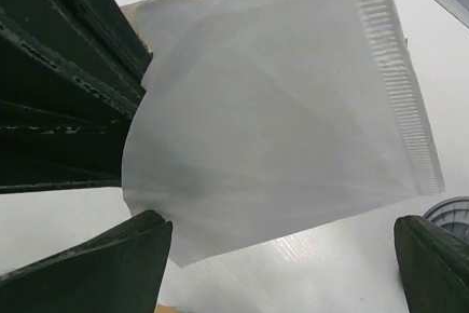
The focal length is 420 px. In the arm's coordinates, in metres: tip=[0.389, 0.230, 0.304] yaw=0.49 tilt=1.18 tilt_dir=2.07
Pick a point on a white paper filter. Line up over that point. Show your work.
White paper filter: at (280, 122)
Spot straight below the gripper: (281, 218)
Offset right in the image: about 0.002 m
Offset up in the image: about 0.018 m
Image right, in the arm's axes = (cos(yaw), sin(yaw)) = (cos(0.49), sin(0.49)) = (0.882, 0.471)
Image up, in the arm's axes = (-sin(yaw), cos(yaw)) = (-0.471, 0.882)
Move = offset right * image right + offset up * image up = 0.002 * (0.882, 0.471) + 0.018 * (-0.471, 0.882) = (-0.007, 0.017) m
Target = tip + move = (0.389, 0.230) + (-0.007, 0.017) = (0.382, 0.247) m
Length of the move = sqrt((-0.007)^2 + 0.017^2) = 0.018 m
Lined up before moving (within 0.02 m)? 0.018 < 0.02, so yes
